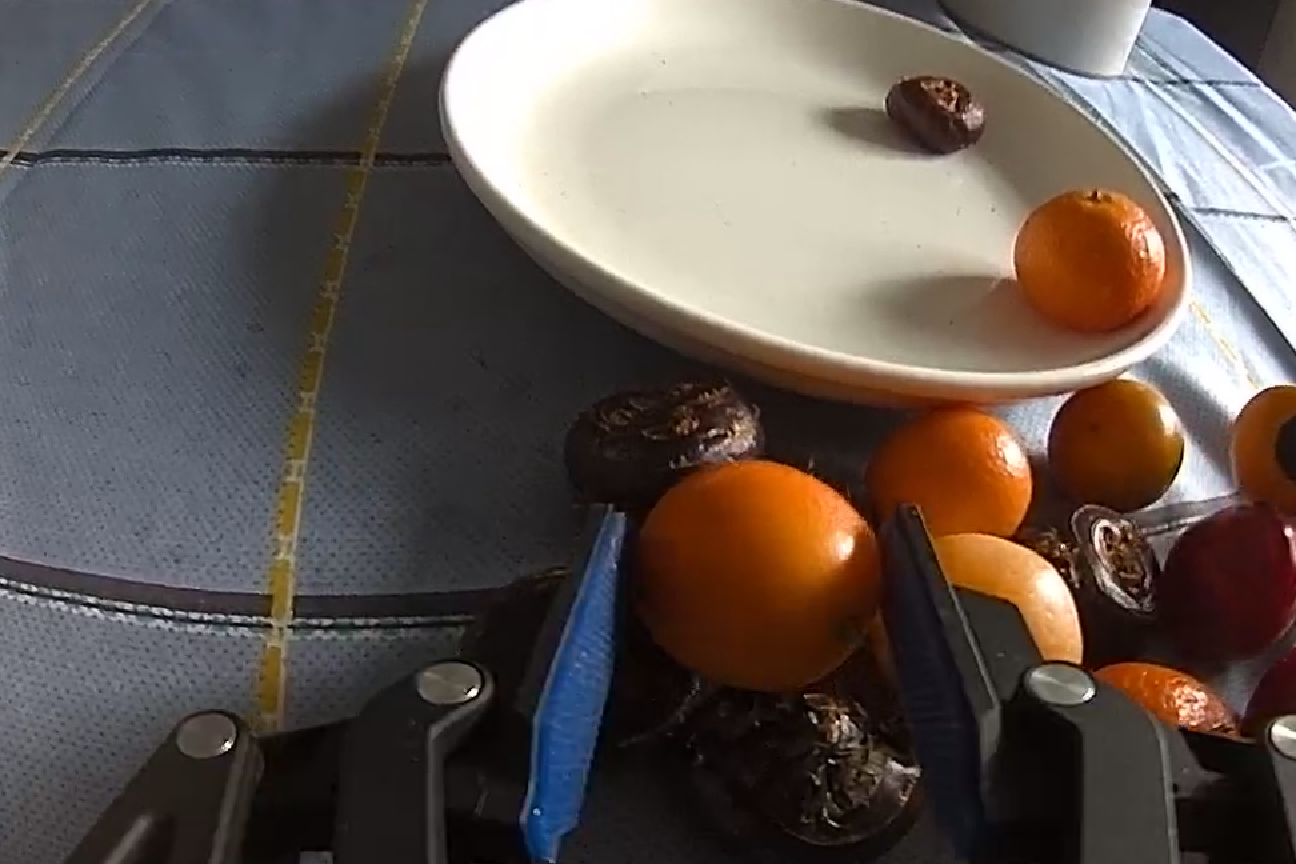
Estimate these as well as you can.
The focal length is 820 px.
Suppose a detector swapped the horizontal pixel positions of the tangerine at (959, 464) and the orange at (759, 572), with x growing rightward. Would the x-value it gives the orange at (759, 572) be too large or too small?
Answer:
Too large
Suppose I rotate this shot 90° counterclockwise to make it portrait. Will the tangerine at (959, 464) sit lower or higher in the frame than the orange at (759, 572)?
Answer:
Higher
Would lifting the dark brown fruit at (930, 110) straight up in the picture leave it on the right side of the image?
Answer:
Yes
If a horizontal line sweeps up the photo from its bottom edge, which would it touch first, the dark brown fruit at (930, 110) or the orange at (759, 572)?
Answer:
The orange
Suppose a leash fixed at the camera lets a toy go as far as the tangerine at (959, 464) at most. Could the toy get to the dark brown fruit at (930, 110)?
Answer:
No
